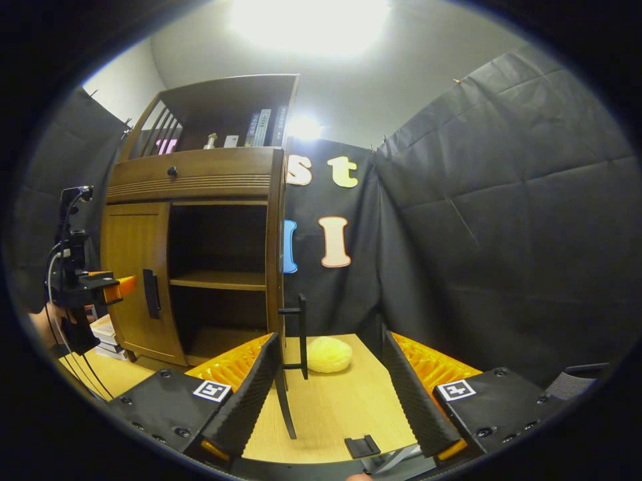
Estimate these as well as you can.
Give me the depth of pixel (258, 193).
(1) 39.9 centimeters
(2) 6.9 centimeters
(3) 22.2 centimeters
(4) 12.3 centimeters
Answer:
(1)
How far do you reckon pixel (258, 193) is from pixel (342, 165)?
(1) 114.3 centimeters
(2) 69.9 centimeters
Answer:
(1)
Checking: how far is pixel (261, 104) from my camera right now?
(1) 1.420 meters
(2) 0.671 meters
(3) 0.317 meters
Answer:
(2)
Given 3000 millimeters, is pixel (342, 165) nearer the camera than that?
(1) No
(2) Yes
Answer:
(2)
